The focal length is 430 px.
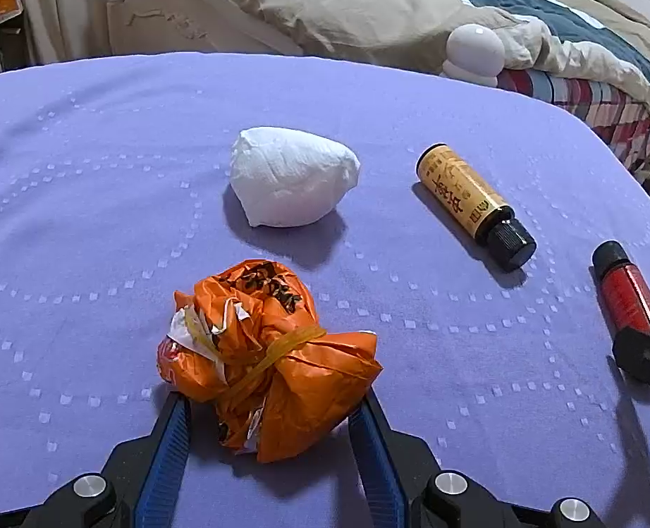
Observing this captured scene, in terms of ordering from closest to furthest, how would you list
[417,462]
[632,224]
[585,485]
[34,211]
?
[417,462]
[585,485]
[34,211]
[632,224]

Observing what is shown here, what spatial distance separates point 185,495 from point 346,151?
0.435 ft

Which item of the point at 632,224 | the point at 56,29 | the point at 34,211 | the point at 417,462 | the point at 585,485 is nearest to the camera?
the point at 417,462

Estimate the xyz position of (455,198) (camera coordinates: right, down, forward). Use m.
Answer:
(0.061, -0.031, 0.194)

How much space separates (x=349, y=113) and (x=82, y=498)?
254 millimetres

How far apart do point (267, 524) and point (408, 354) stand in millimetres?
74

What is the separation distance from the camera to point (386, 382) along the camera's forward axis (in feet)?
0.450

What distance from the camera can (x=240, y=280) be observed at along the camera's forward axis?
11.3 cm

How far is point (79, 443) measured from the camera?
103mm

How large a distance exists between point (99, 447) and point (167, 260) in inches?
3.03

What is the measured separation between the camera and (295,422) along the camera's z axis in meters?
0.098

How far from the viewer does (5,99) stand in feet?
0.798

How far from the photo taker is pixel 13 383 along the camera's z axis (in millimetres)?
110

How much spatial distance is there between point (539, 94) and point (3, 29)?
1.704m

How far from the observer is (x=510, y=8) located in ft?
1.730

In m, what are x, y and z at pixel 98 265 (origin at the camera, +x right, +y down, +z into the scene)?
(-0.087, 0.000, 0.151)

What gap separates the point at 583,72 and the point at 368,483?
767 mm

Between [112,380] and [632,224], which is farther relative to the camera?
[632,224]

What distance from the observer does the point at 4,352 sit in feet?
0.384

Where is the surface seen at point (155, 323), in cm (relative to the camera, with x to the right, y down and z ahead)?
(-5.7, 2.0, 13.8)

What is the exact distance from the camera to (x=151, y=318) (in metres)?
0.139

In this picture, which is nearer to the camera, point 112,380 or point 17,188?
point 112,380

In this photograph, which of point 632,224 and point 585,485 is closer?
point 585,485
